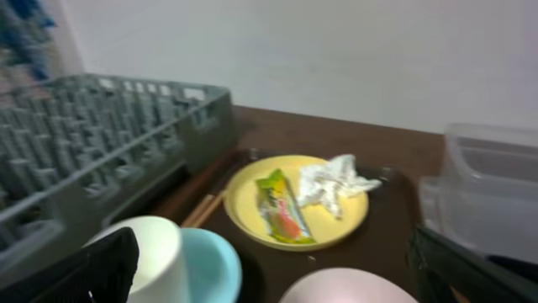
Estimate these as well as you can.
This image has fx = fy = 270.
Query: From the gripper camera's point of view, where exactly is the white cup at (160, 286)? Please answer with x, y, z in inches using the axes x right, y up, z backward.
Result: (-2.9, -3.7, -7.4)
